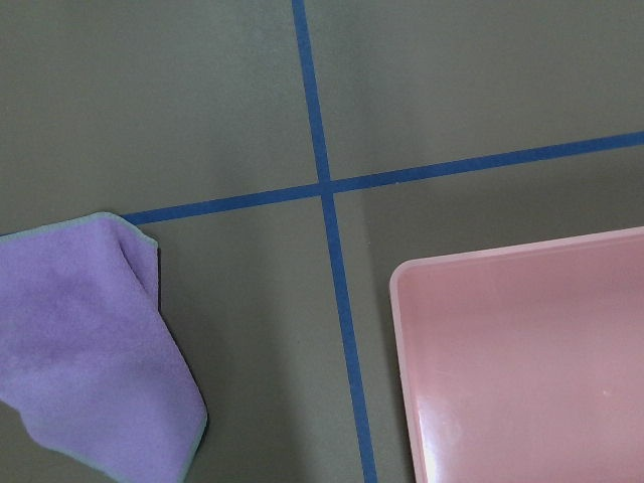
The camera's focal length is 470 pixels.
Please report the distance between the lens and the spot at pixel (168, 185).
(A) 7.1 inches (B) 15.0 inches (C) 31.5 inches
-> (B)
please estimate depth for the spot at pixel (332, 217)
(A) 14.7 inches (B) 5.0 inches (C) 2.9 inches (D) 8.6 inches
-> (A)
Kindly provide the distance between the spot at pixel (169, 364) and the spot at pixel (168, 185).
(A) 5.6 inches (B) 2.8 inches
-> (A)
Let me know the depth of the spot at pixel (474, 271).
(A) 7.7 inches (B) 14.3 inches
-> (B)
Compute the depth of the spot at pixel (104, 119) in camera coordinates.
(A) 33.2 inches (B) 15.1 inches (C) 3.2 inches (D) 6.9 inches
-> (B)
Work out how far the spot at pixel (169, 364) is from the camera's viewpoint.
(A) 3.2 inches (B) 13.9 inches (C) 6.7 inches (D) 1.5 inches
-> (B)
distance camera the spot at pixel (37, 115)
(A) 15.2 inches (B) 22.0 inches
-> (A)
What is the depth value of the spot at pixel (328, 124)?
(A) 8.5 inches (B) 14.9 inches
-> (B)
